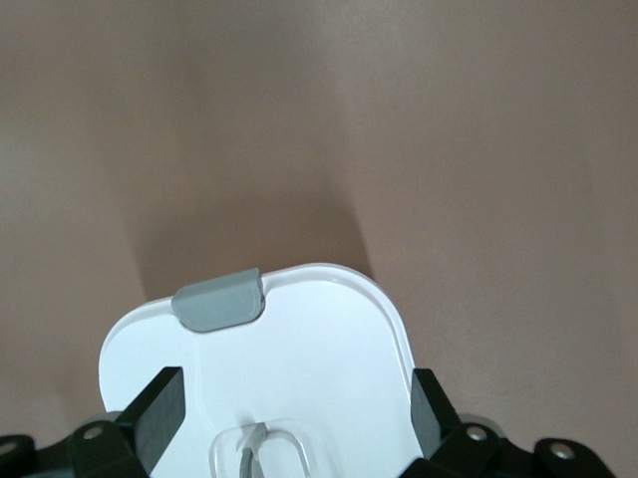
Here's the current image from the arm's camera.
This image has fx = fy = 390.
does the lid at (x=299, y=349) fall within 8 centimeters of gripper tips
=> No.
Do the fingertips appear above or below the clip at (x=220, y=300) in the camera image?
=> Below.
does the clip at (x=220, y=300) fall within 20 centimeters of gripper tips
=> Yes.
